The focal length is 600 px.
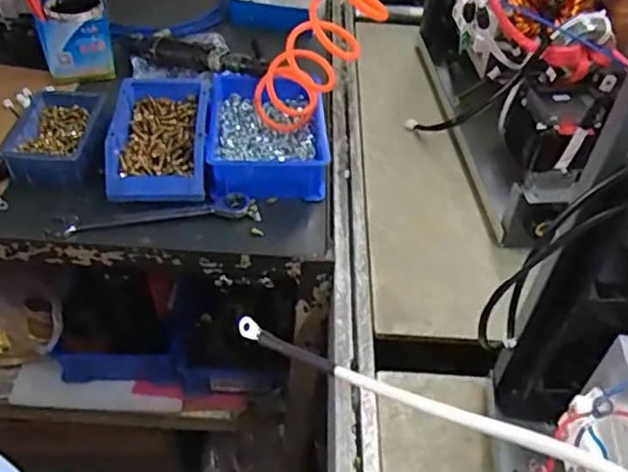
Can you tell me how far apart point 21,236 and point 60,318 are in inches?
11.94

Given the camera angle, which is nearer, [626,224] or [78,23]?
[626,224]

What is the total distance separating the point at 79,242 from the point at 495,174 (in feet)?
1.876

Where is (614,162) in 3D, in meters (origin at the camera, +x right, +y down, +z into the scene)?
(0.185, -0.046, 0.370)

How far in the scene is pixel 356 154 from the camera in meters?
0.842

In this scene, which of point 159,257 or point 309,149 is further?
point 309,149

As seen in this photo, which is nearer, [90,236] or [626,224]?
[626,224]

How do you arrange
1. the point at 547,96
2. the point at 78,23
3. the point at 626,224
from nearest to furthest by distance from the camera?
the point at 626,224 → the point at 547,96 → the point at 78,23

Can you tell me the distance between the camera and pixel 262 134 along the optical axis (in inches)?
31.60

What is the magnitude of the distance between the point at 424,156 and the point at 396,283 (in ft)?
0.824

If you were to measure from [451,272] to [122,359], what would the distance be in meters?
0.567

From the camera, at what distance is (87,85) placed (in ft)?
2.977

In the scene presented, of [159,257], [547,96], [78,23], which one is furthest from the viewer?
[78,23]

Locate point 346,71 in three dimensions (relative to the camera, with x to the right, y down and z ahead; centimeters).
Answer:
(5.6, -28.2, 101.2)

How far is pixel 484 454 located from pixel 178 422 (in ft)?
1.911

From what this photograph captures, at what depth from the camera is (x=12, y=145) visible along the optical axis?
0.725 m

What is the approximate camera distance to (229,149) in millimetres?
760

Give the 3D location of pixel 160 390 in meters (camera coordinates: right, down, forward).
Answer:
(-0.255, 0.255, 0.996)

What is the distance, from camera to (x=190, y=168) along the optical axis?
2.412 ft

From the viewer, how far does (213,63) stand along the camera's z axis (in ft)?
2.788

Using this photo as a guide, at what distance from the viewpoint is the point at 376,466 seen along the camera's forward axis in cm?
53.9

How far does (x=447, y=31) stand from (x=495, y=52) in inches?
9.42

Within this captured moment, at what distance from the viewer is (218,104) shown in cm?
83.9
